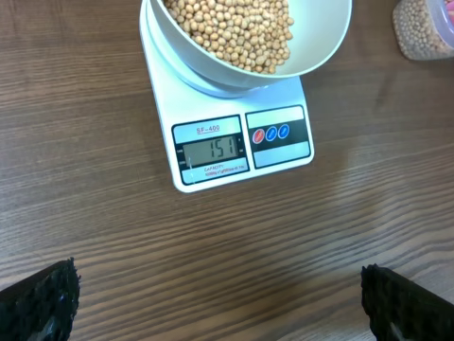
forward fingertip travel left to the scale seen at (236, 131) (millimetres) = 209
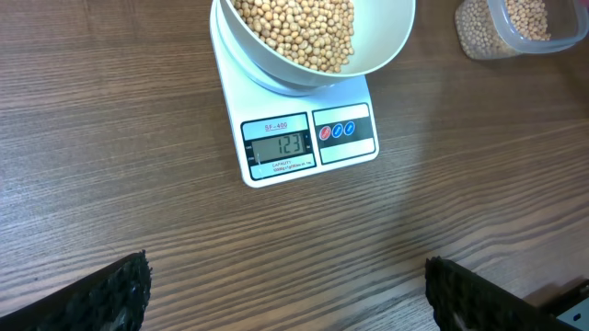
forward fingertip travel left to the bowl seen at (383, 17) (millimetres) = 239
